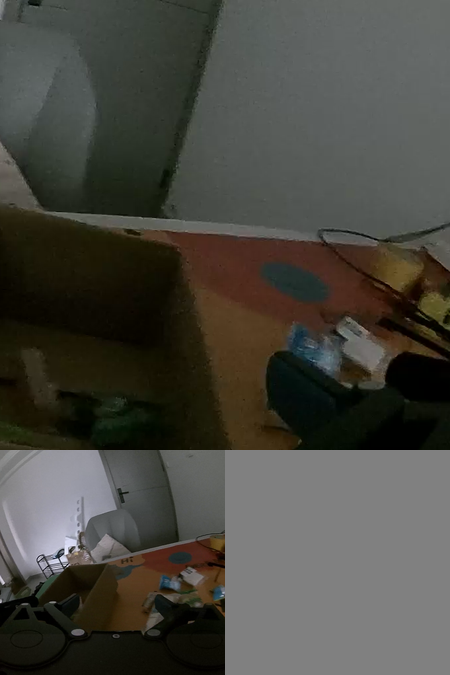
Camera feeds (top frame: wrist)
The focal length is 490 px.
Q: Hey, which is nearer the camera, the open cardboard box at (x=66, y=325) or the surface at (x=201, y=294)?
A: It looks like the open cardboard box at (x=66, y=325) is nearer.
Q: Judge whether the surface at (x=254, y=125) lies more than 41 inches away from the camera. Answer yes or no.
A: Yes
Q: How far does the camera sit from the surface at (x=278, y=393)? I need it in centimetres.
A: Roughly 13.1 centimetres from the viewpoint.
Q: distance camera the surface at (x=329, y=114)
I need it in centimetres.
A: Close to 140.5 centimetres.
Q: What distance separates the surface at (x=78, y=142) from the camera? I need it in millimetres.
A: It's 1007 millimetres away.
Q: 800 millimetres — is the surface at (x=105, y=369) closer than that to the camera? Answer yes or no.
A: Yes
